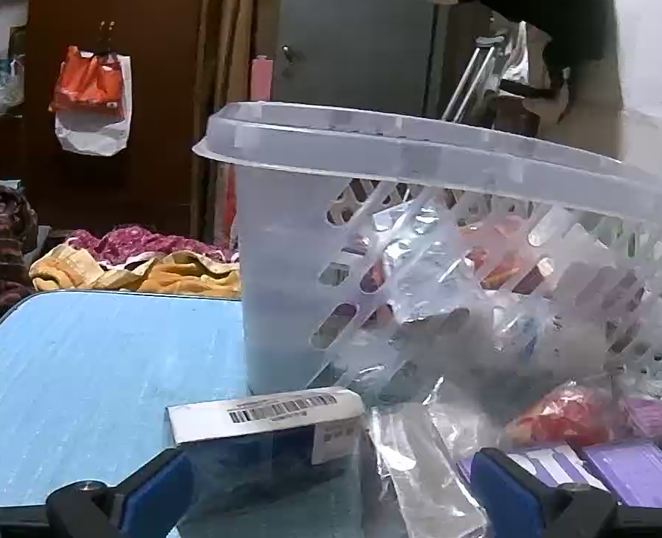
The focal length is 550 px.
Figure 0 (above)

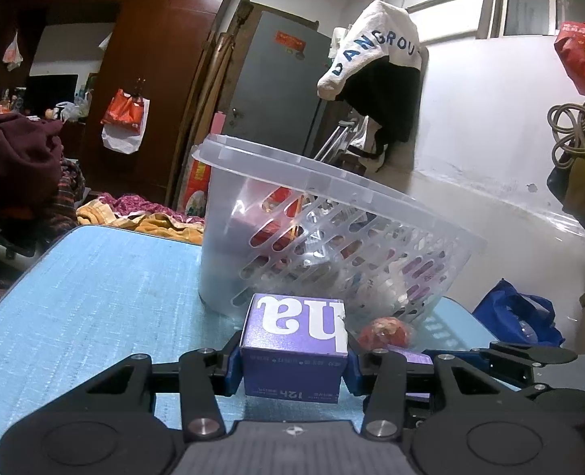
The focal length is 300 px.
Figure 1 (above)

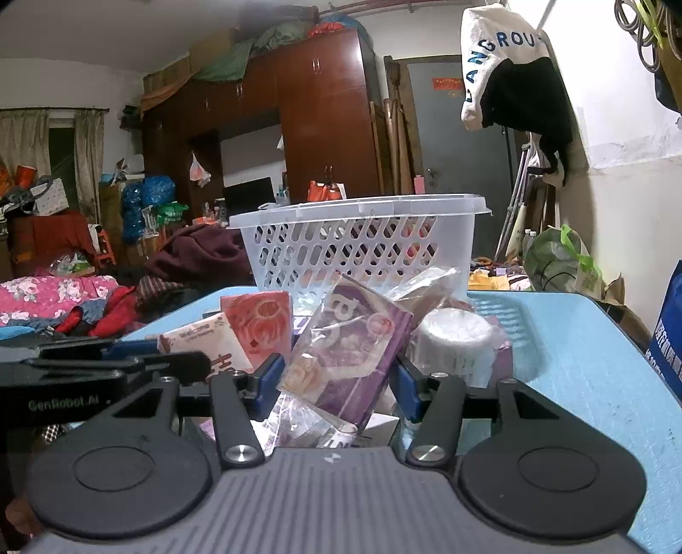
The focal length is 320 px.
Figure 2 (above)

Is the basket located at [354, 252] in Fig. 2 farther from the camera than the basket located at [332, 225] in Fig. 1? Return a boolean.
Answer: true
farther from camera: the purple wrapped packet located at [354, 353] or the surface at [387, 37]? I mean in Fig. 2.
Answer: the surface at [387, 37]
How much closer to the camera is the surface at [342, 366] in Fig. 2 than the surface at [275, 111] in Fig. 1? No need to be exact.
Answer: 234 cm
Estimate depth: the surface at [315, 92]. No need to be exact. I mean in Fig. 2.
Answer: about 225 cm
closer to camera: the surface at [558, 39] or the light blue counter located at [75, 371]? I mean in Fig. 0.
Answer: the light blue counter located at [75, 371]
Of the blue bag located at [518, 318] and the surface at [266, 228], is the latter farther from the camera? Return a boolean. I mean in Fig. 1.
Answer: false
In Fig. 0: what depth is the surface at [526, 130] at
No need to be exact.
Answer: about 148 cm
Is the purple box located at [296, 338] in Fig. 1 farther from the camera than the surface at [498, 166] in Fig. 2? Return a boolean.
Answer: false
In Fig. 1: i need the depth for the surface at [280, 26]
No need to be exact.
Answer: about 217 cm
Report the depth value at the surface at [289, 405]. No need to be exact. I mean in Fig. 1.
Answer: about 16 cm
